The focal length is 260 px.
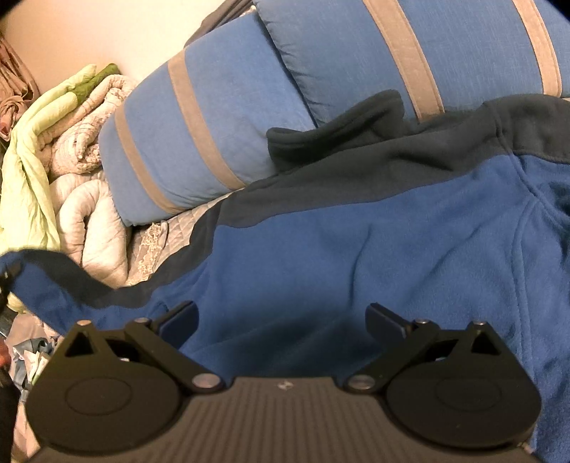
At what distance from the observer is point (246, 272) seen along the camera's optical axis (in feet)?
1.01

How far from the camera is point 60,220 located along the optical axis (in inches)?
20.66

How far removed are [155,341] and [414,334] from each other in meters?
0.08

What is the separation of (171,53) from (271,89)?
607 mm

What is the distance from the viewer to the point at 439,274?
0.20 metres

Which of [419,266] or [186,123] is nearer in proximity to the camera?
[419,266]

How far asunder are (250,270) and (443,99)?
0.36m

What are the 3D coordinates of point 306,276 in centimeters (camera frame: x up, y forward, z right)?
(-3.5, 26.7, 2.5)

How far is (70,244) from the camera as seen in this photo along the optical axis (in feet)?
1.77

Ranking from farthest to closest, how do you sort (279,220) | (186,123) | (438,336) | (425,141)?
(186,123)
(279,220)
(425,141)
(438,336)

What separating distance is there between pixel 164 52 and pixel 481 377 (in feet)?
3.41

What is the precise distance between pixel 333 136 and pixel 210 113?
9.61 inches

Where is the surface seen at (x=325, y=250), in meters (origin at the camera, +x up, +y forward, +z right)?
(-0.010, 0.282, 0.047)

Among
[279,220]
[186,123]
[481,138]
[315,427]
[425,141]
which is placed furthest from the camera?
[186,123]

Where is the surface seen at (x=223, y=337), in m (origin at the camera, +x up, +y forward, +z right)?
(-0.104, 0.275, -0.064)

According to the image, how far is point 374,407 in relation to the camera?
0.05 metres

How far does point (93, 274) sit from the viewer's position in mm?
575

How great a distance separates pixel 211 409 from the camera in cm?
4.7

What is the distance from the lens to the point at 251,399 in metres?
0.05

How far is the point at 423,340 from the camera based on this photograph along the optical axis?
0.237 feet

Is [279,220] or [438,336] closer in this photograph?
[438,336]

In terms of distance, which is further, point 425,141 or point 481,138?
point 425,141

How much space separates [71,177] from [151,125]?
0.39m
